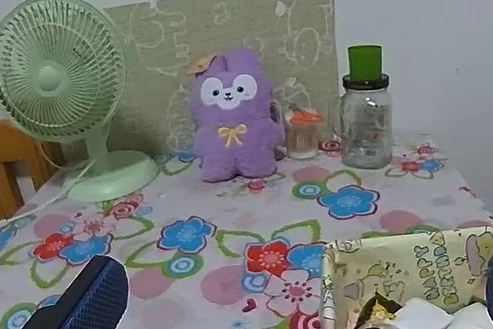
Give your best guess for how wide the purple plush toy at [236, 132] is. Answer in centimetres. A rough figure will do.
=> About 12 centimetres, judging by the image.
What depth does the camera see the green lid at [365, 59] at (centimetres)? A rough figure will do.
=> I'd say 63 centimetres.
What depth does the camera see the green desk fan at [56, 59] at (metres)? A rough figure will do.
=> Estimated at 0.51 metres.
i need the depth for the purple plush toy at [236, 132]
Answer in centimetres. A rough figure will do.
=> Depth: 66 centimetres.
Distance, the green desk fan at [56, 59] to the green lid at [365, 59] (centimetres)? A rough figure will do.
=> The distance is about 44 centimetres.
